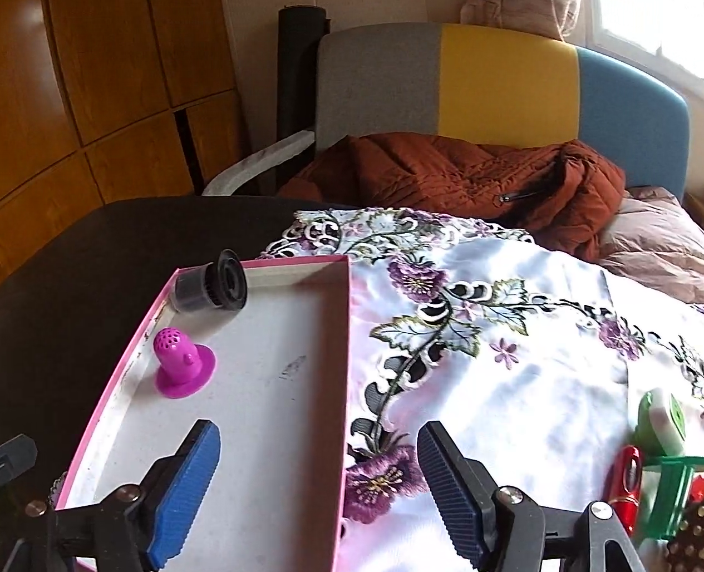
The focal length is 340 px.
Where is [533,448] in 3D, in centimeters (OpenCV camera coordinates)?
(13.2, 10.7, 19.6)

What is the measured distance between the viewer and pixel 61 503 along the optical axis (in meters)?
0.129

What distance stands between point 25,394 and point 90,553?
377mm

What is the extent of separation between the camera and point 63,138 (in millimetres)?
640

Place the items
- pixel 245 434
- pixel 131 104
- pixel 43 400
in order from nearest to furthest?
pixel 245 434 < pixel 43 400 < pixel 131 104

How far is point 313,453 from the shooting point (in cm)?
19.9

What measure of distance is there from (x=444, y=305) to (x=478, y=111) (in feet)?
2.336

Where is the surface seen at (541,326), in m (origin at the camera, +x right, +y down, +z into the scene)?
(0.179, 0.032, 0.284)

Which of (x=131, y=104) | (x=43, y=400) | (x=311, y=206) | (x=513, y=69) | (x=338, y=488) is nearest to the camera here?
(x=338, y=488)

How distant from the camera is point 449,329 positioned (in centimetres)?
28.9

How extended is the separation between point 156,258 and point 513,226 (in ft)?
1.998

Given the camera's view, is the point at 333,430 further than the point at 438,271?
No

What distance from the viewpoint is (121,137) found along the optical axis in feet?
2.722

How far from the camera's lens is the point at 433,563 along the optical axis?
0.459 ft

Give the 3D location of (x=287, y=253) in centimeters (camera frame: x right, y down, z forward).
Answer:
(-7.5, -3.9, 39.5)

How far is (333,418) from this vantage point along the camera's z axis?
219mm

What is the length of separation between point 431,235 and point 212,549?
0.386m

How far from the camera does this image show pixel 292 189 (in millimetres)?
815

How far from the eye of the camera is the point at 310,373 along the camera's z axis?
0.828 feet

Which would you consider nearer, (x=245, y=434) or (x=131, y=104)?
(x=245, y=434)

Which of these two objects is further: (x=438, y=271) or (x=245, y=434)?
(x=438, y=271)

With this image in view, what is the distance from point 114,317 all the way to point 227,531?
0.296 m

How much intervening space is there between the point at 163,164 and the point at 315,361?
3.630 feet
